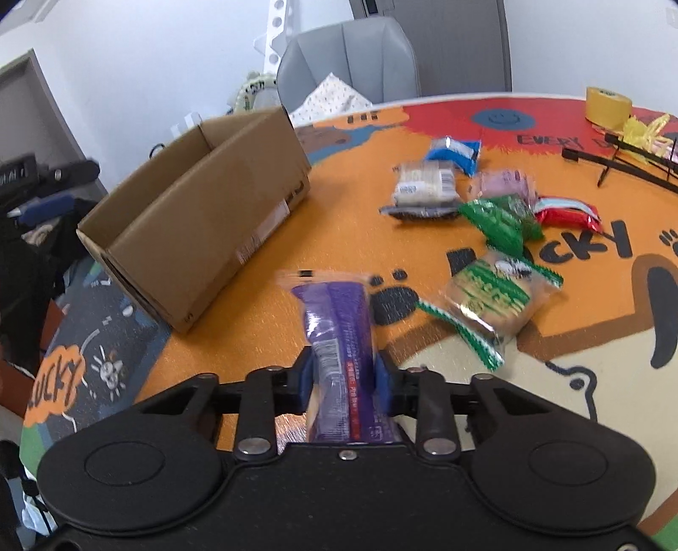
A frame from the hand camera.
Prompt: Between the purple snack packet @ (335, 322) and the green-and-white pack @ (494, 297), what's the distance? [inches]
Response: 3.8 in.

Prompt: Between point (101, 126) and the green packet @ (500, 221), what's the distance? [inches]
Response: 118.3 in.

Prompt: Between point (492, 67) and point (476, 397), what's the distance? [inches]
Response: 83.0 in.

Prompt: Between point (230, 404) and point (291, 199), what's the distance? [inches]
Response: 9.7 in.

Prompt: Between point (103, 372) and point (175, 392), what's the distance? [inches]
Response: 10.3 in.

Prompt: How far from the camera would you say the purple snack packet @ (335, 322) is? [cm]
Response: 14.1 cm.

